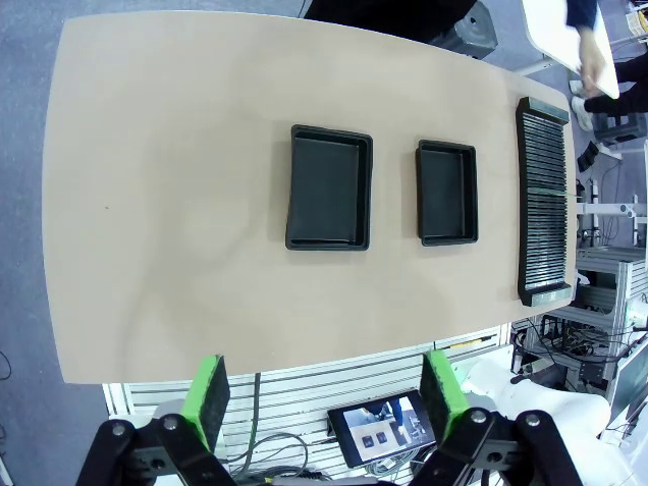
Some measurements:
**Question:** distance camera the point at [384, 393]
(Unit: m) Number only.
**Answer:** 0.823

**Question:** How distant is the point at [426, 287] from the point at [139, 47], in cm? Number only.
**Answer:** 65.6

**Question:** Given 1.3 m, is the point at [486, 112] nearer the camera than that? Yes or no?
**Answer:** yes

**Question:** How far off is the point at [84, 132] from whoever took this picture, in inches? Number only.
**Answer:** 17.7

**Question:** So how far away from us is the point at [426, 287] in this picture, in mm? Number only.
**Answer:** 676

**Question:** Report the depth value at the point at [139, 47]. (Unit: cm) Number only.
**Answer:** 46.6

